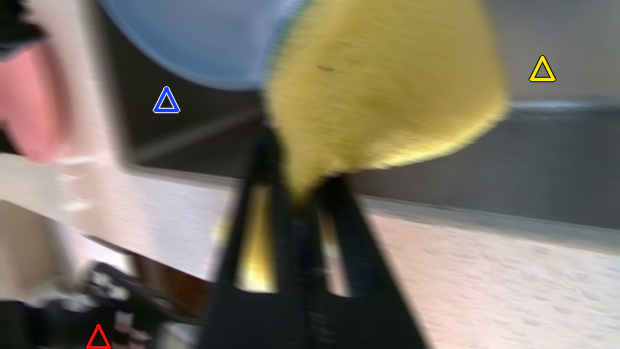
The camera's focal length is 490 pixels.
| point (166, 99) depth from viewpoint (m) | 0.555 |
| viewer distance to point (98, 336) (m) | 0.634 |
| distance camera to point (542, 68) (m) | 0.430 |
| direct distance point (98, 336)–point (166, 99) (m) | 0.340 |
